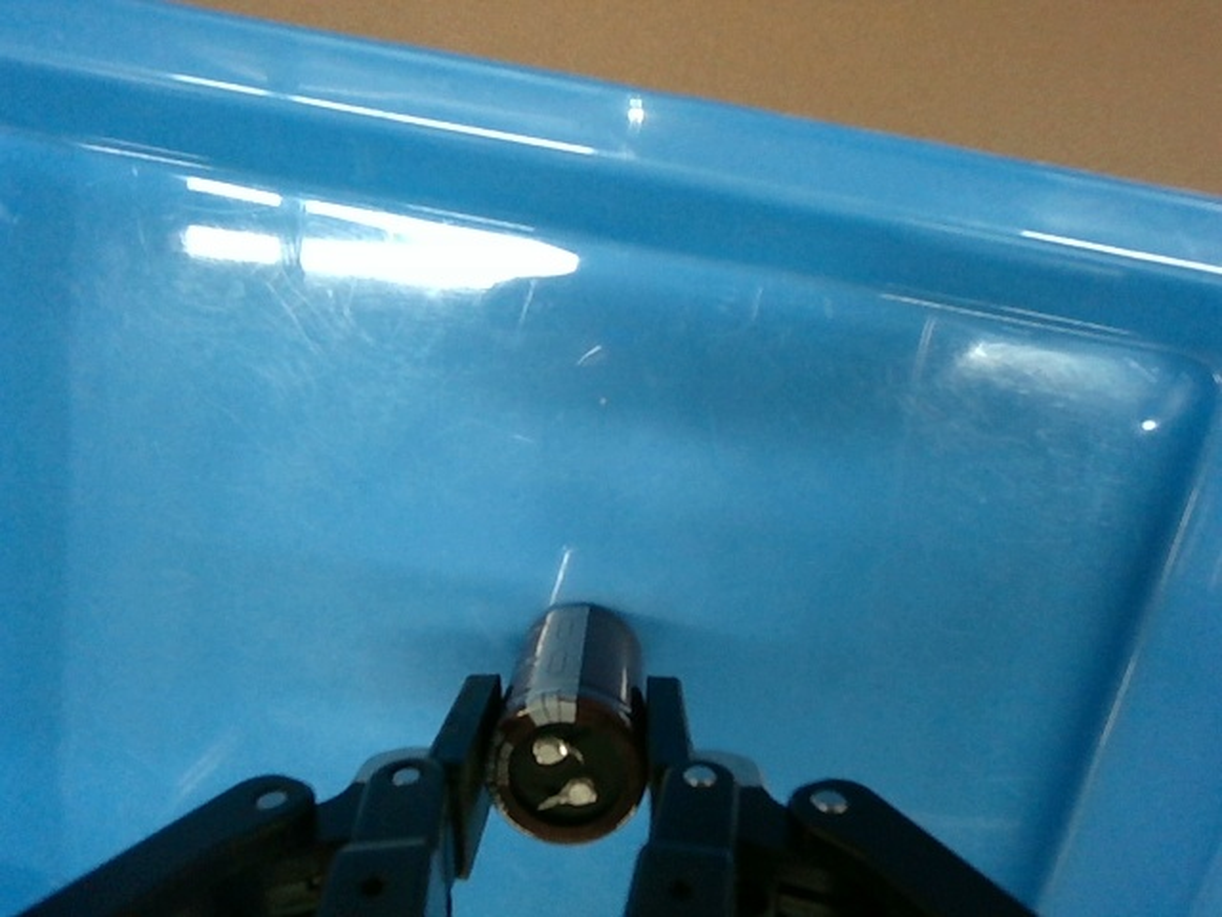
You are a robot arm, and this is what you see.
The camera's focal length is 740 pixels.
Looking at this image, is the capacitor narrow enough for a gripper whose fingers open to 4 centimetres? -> Yep.
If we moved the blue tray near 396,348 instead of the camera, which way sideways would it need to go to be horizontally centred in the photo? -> Right.
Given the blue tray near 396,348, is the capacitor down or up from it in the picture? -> Down.
